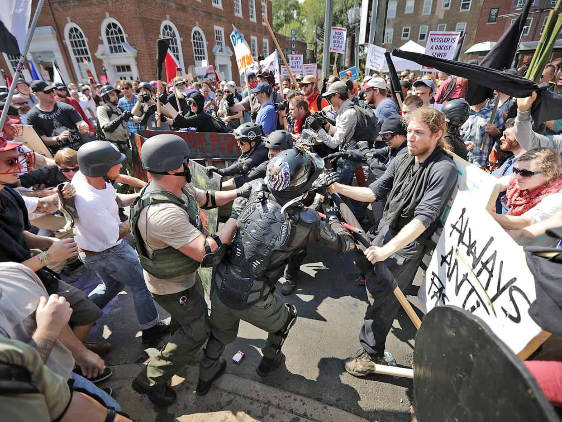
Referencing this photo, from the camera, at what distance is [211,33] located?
2631 centimetres

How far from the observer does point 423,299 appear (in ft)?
8.14

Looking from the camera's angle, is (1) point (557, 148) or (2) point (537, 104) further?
(1) point (557, 148)

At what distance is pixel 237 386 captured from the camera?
243 cm

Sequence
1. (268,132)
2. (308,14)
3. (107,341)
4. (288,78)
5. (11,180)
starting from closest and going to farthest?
(11,180) → (107,341) → (268,132) → (288,78) → (308,14)

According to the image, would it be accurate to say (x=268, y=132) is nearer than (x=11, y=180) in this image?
No

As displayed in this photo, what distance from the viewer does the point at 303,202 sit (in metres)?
2.32

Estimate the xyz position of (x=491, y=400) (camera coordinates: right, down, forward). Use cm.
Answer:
(61, 55, 81)

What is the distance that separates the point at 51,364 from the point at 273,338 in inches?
59.7

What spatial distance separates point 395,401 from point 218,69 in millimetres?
31351

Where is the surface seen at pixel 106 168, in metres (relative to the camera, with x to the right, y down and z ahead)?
(-1.57, -0.38, 2.49)

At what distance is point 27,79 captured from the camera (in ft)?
61.0

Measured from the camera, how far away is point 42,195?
10.2ft

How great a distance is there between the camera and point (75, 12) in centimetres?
2097

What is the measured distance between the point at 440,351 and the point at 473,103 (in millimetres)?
3770

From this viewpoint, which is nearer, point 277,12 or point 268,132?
point 268,132

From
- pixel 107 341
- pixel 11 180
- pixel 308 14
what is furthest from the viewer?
pixel 308 14

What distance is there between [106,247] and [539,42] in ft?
15.6

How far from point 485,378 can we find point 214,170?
345cm

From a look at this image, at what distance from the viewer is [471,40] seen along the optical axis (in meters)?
33.3

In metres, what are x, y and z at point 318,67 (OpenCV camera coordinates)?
(5.44, -20.87, 40.53)

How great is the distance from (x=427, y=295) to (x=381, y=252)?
2.47ft

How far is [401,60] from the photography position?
10234mm
